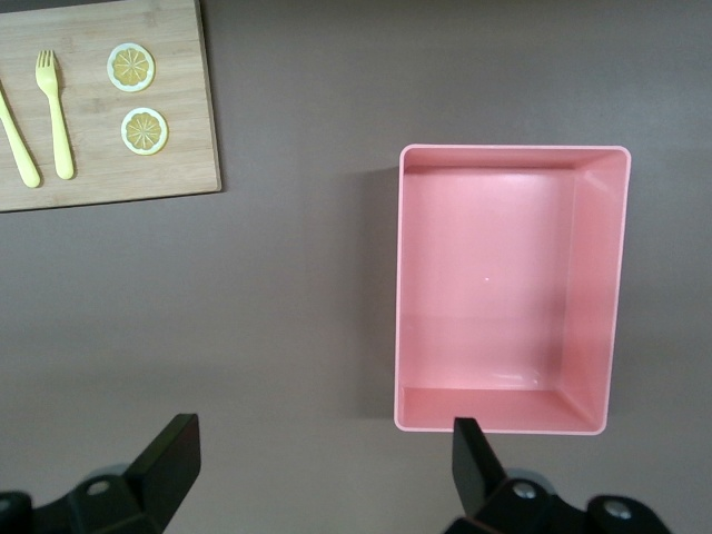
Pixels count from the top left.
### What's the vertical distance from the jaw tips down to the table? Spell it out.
Forty-one centimetres.

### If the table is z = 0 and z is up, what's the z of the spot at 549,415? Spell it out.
Seven centimetres.

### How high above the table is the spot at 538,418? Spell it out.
Seven centimetres.

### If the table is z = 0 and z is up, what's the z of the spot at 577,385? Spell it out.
Four centimetres.

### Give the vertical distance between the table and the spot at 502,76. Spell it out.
Zero centimetres.

